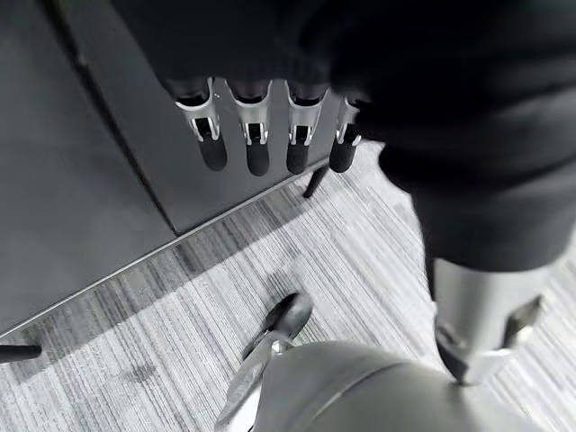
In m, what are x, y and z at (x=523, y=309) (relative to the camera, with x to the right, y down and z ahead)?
(0.060, 0.020, 0.074)

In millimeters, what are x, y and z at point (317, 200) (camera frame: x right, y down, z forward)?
(63, -85, 754)

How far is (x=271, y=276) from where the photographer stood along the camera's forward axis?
66.3 cm

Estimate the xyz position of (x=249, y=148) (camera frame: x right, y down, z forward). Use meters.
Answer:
(-0.027, -0.050, 0.170)

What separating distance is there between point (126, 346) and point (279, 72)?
26.97 inches

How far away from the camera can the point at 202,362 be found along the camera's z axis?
0.588 metres

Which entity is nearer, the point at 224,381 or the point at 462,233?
the point at 462,233

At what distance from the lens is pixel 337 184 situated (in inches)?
30.64

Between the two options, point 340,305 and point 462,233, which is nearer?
point 462,233

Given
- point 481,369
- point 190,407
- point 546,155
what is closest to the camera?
point 546,155

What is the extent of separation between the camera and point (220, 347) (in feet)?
1.969

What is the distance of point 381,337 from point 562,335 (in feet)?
1.567

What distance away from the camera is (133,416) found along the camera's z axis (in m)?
0.546

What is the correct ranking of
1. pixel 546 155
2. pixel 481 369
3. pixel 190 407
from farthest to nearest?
pixel 190 407
pixel 481 369
pixel 546 155

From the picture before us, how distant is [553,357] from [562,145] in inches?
35.71

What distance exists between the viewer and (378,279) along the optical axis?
2.223 ft

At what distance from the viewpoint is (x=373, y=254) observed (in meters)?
0.702

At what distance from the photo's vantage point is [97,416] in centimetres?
54.5

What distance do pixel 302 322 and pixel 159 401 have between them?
32.1 cm

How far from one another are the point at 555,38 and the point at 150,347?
70.2cm

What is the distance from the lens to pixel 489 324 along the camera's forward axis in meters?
0.081

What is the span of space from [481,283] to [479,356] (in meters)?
0.041

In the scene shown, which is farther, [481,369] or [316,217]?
[316,217]
